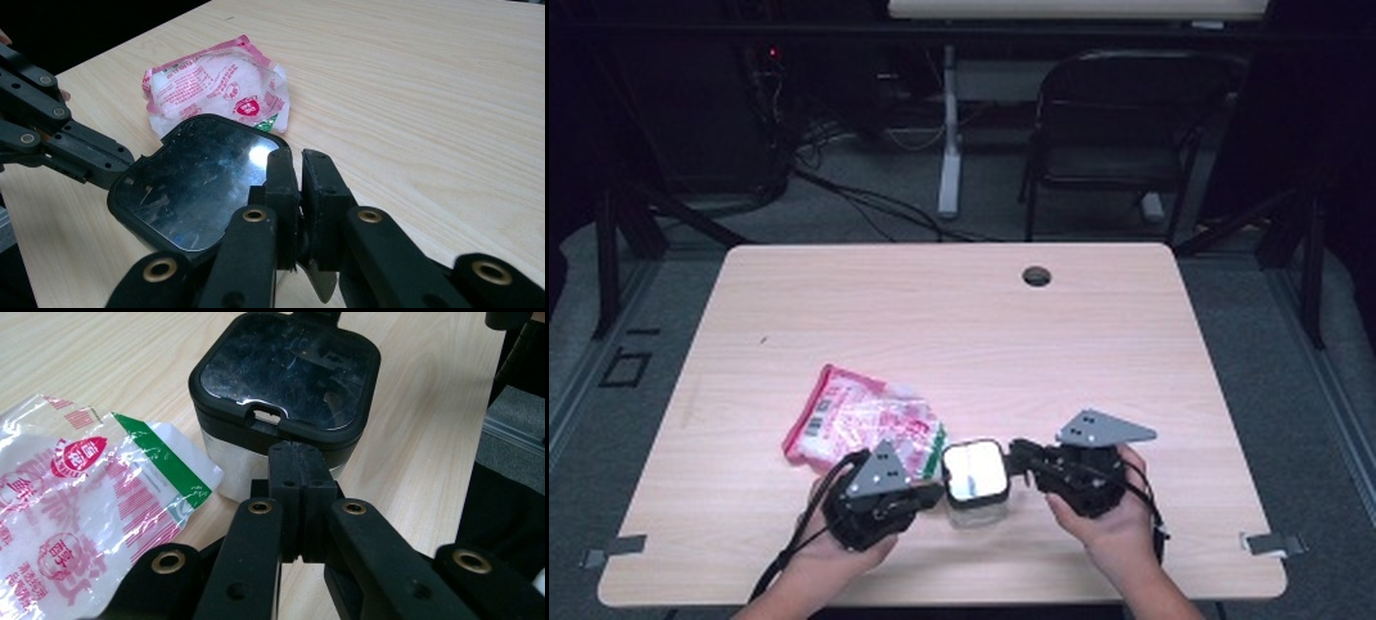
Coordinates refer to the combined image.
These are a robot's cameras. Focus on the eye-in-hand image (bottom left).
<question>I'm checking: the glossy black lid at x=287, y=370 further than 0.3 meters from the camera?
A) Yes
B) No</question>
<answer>B) No</answer>
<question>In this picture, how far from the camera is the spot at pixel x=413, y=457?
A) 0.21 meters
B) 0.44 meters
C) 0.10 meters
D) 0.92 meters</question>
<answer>A) 0.21 meters</answer>
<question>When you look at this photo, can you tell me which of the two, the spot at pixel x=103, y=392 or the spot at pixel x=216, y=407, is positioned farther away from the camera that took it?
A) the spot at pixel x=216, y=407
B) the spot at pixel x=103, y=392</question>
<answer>B) the spot at pixel x=103, y=392</answer>
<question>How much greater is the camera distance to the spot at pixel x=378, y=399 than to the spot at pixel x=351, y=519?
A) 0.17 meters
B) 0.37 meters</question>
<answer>A) 0.17 meters</answer>
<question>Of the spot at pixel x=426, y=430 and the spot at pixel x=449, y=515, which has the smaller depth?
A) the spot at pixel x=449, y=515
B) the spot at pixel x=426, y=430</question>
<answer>A) the spot at pixel x=449, y=515</answer>
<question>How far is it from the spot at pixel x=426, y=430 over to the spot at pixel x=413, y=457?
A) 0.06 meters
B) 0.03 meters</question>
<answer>B) 0.03 meters</answer>
